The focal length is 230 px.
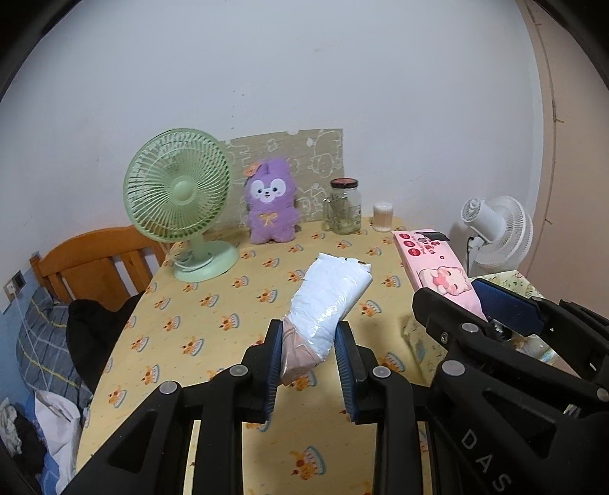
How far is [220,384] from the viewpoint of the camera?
0.066m

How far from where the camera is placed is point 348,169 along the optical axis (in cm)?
63.8

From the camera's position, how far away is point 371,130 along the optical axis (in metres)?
0.581

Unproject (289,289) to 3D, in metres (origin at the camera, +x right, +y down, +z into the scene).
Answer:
(-0.033, 0.044, 0.437)

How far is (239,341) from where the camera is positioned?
336 millimetres

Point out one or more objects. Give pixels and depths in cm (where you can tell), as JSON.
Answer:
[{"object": "yellow table", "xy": [213, 324], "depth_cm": 37.0}, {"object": "wooden chair", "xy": [95, 259]}, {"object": "white plastic-wrapped soft pack", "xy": [329, 301], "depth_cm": 11.8}]

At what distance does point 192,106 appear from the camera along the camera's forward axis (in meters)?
0.476

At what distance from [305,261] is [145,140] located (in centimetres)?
59.1

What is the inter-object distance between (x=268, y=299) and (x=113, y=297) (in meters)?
0.785

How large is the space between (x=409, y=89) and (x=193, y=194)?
671 millimetres

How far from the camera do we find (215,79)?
1.461 feet

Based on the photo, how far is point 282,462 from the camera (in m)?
0.182

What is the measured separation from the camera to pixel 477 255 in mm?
663

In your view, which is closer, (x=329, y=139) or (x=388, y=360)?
(x=388, y=360)

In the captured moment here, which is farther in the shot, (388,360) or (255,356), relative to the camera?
(388,360)

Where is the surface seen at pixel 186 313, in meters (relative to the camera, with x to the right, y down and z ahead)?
(-0.226, 0.089, 0.393)

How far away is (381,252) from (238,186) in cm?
42.9
